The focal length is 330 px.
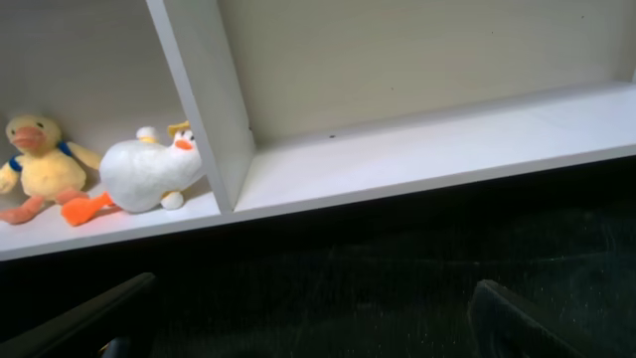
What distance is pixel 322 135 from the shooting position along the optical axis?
1.533ft

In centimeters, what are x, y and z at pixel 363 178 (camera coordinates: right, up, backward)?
(4.8, 0.4, -33.4)

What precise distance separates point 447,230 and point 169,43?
0.332 metres

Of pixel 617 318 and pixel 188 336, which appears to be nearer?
pixel 617 318

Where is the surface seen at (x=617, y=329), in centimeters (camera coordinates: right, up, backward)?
(22.5, -11.0, -24.3)

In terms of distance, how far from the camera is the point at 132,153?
32.2cm

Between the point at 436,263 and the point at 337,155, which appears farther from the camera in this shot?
the point at 337,155

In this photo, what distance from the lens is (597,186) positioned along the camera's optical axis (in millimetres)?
390

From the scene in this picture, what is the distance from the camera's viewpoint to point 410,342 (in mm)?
262

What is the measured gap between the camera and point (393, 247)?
36.3cm

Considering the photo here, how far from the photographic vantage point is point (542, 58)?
1.461 ft

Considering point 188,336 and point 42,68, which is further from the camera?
point 42,68

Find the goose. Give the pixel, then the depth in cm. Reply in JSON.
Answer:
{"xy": [149, 174], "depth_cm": 31.9}

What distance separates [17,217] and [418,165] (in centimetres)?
45.9

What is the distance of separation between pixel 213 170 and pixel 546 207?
1.213 feet

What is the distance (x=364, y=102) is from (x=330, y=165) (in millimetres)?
137

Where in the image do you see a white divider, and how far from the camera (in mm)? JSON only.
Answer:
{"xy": [204, 99], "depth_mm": 293}

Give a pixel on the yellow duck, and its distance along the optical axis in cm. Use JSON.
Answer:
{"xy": [41, 158], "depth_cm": 38.7}

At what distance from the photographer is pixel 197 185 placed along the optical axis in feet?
1.214

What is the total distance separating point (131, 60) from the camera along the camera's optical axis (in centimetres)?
39.2
